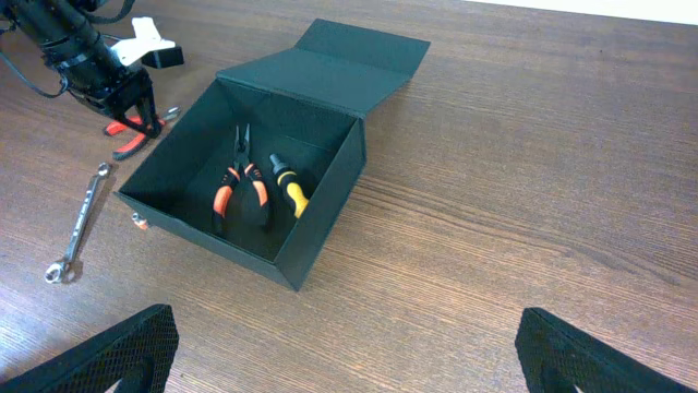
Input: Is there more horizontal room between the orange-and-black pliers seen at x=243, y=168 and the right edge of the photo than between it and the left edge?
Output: Yes.
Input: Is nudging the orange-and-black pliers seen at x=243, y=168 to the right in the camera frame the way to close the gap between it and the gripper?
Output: Yes.
